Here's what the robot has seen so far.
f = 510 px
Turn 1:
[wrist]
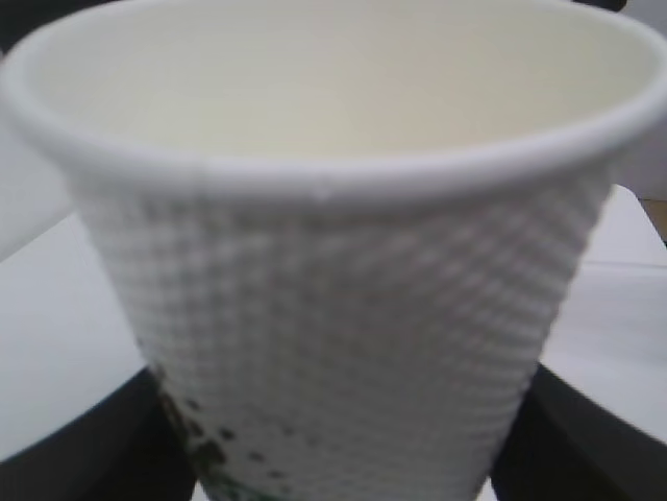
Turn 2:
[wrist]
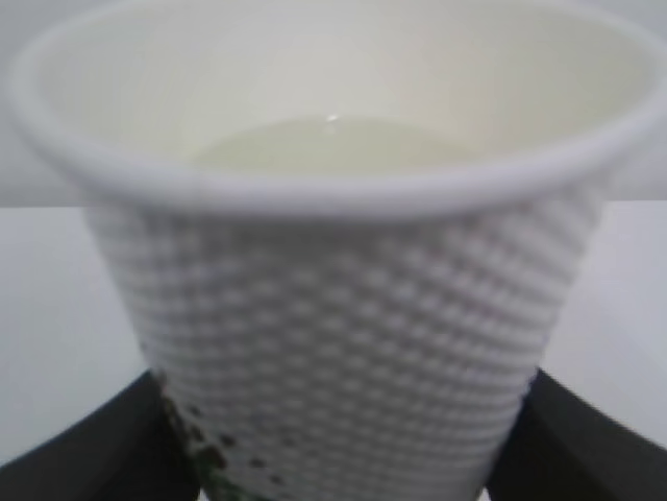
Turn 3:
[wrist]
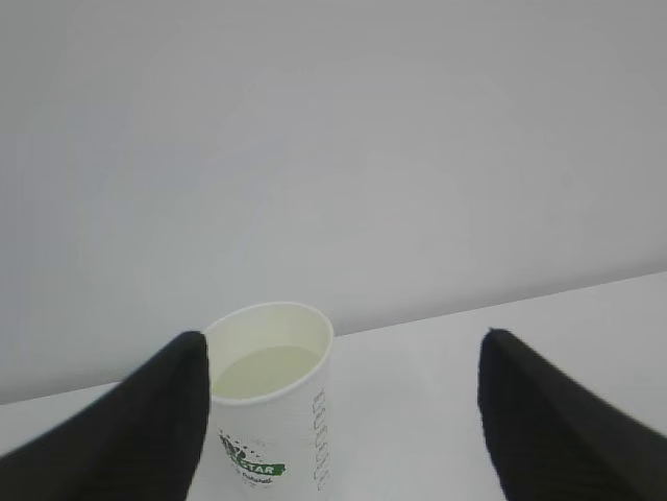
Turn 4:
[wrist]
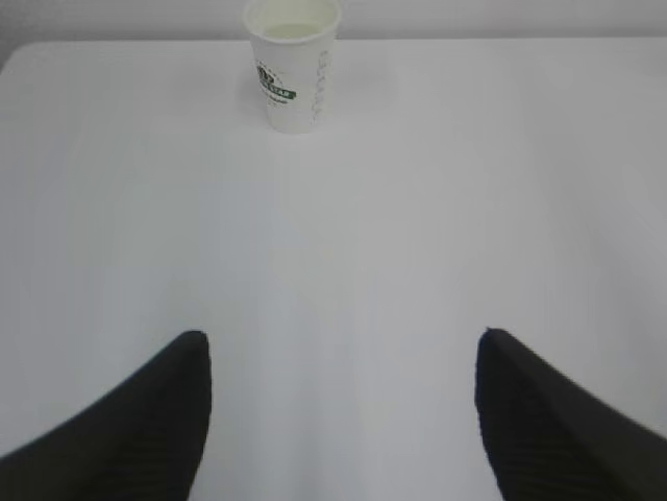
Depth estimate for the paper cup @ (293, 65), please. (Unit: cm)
44.4 cm
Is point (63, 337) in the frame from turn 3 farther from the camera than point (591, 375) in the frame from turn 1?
yes
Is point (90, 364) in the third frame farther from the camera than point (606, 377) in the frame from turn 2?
yes
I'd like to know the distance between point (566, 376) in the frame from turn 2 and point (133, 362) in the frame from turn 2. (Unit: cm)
14.1 cm
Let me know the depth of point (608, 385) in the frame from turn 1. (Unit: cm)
30.8 cm
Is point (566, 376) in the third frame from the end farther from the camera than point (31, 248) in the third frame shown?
no
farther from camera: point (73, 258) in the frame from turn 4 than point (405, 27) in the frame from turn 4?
no
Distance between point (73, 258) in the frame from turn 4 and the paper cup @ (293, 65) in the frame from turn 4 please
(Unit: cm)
24.5 cm
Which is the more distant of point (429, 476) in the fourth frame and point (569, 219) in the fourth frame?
point (569, 219) in the fourth frame
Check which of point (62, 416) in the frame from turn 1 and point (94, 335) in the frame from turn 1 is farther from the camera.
point (94, 335) in the frame from turn 1
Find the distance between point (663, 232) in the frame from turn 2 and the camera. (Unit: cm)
24.1 cm
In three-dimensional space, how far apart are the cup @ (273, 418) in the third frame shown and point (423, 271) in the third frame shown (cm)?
26.2 cm
